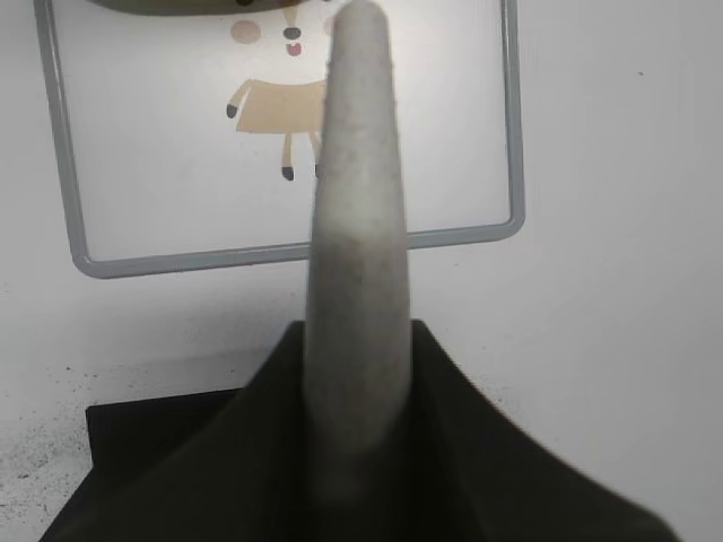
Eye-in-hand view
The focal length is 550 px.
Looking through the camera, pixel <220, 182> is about 27.1 centimetres away.
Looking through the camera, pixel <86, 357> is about 28.3 centimetres away.
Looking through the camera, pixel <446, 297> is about 29.1 centimetres away.
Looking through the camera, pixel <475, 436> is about 7.5 centimetres away.
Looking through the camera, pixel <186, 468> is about 6.8 centimetres away.
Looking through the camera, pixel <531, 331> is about 29.6 centimetres away.
